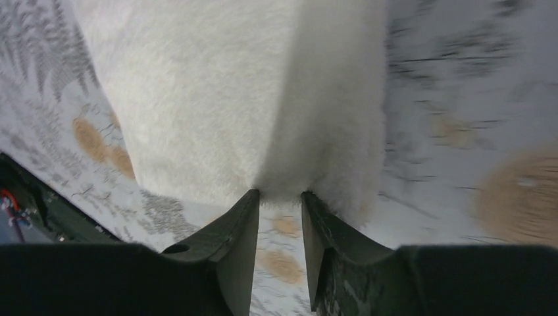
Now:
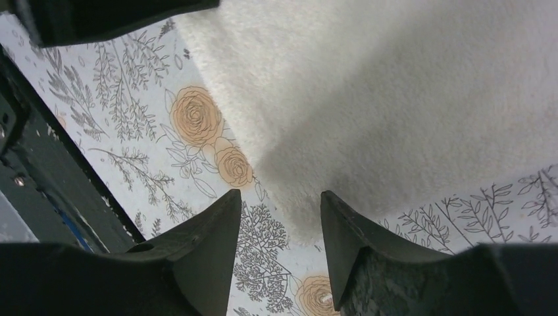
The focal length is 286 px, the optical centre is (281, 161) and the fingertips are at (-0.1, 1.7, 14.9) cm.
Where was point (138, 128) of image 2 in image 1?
[76, 167]
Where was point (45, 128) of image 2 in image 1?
[49, 195]
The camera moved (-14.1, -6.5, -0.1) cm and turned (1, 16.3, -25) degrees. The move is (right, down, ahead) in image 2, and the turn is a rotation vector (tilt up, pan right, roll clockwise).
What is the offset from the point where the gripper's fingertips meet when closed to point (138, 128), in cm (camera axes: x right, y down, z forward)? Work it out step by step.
Match in image 1: (76, 167)
Lens distortion: small
Corrected for the turn = (76, 167) rotated by (-1, -16.3, 25) degrees = (-57, 40)
Parallax in x = -57 - 138 = -195 px
Pixels from centre = -57 - 281 = -338 px
Depth = (focal length × move right - pixels from centre × move ahead) / parallax = (286 × (-14.1) - (-338) × (-0.1)) / (-195) = (-4032.6 - 33.8) / (-195) = -4066.4 / (-195) = 20.9 cm
Right of the camera = (x - centre x) × depth / focal length = (138 - 281) × 20.9 / 286 = -10.4 cm
Down from the camera = (y - centre y) × depth / focal length = (128 - 161) × 20.9 / 286 = -2.4 cm
From the fingertips = (right, down, depth) - fingertips = (-10.4, -2.4, 20.9) - (-0.1, 1.7, 14.9) = (-10.3, -4.1, 6.0) cm
Would the fingertips close on that exact spot? no
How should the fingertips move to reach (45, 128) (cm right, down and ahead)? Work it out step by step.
Match in image 1: (49, 195)
Lens distortion: small
Corrected for the turn = (49, 195) rotated by (-1, -16.3, 25) degrees = (-120, 53)
Parallax in x = -120 - 45 = -165 px
Pixels from centre = -120 - 281 = -401 px
Depth = (focal length × move right - pixels from centre × move ahead) / parallax = (286 × (-14.1) - (-401) × (-0.1)) / (-165) = (-4032.6 - 40.1) / (-165) = -4072.7 / (-165) = 24.7 cm
Right of the camera ≈ -20.7 cm
Down from the camera ≈ -2.9 cm
From the fingertips = (right, down, depth) - fingertips = (-20.7, -2.9, 24.7) - (-0.1, 1.7, 14.9) = (-20.6, -4.6, 9.8) cm
Would the fingertips close on that exact spot? no
